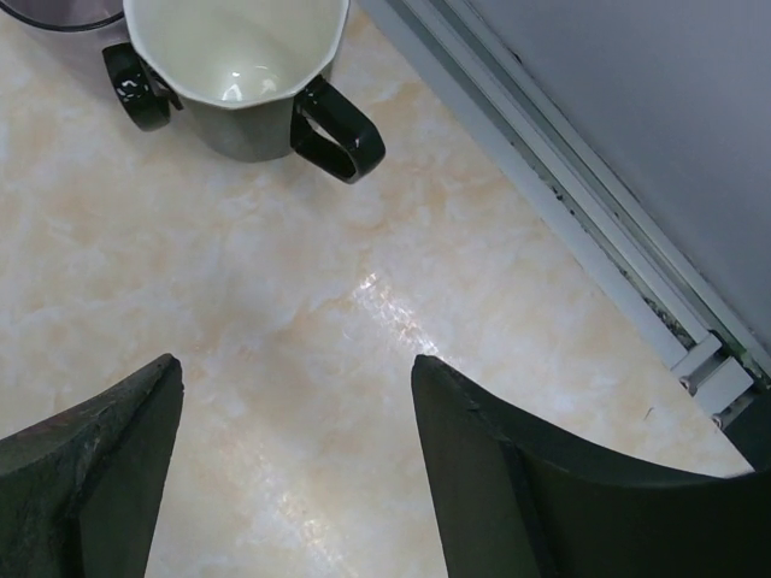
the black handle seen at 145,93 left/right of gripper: Left
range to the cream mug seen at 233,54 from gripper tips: 22.5 cm
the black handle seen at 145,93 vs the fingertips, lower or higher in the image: Higher
